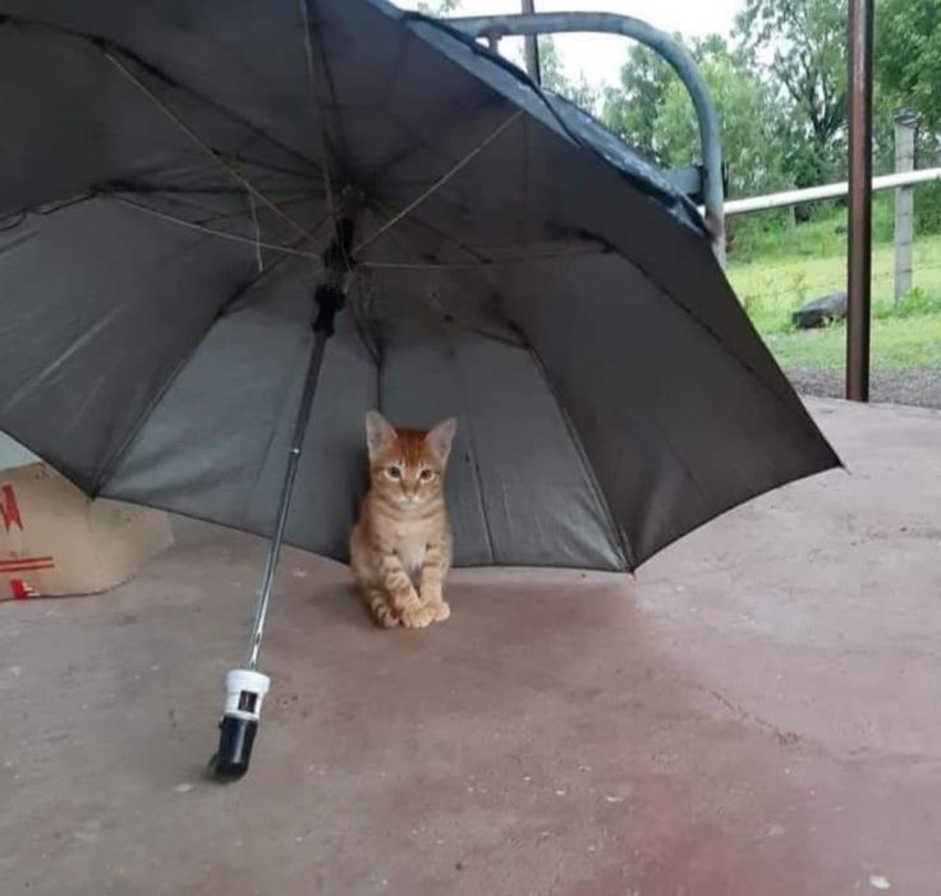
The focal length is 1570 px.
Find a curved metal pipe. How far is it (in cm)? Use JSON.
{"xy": [657, 46], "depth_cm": 204.2}
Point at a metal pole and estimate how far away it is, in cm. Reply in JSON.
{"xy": [322, 334], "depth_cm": 161.2}
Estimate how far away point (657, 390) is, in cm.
157.5
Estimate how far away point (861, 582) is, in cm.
182.3
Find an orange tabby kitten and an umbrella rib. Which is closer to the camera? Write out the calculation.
Orange tabby kitten: at (403, 525), depth ~ 180.7 cm
Umbrella rib: at (477, 263), depth ~ 158.4 cm
Comparison: 158.4 < 180.7
Closer: umbrella rib
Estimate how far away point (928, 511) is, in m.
2.052
